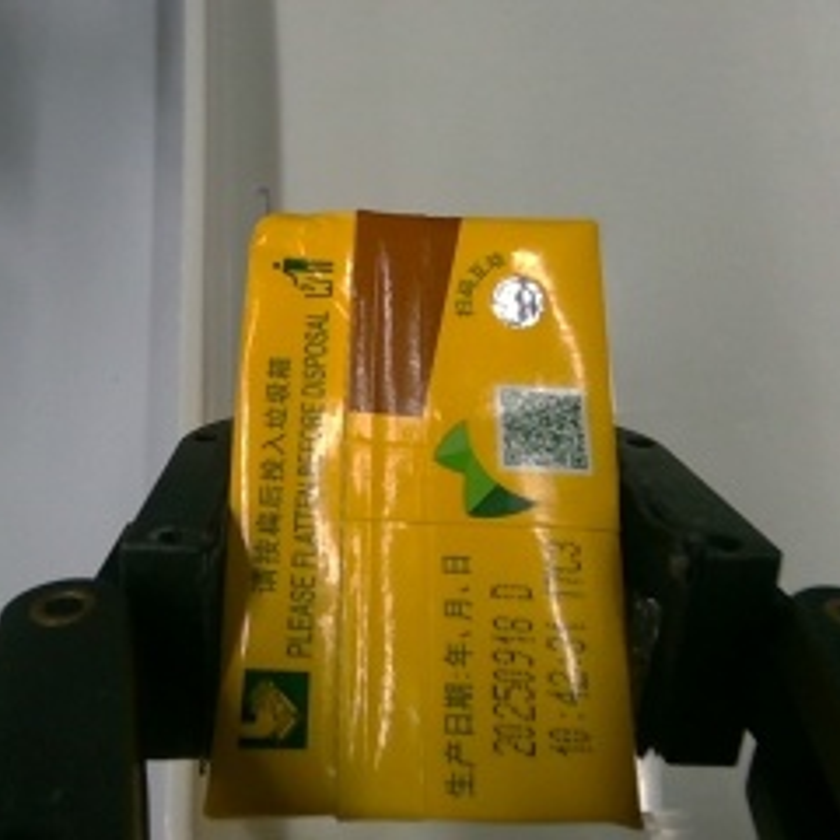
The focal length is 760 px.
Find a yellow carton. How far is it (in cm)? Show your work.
Pixel: (425, 691)
Edges: (236, 513), (614, 522)
Apparent size = √((614 − 236)² + (522 − 513)²) = 378 px
True size ≈ 3.6 cm
Depth = focal length × true size / apparent size = 760 × 3.6 / 378 = 7.2 cm
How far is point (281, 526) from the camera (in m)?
0.072
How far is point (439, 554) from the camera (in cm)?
7.0
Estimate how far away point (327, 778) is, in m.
0.065
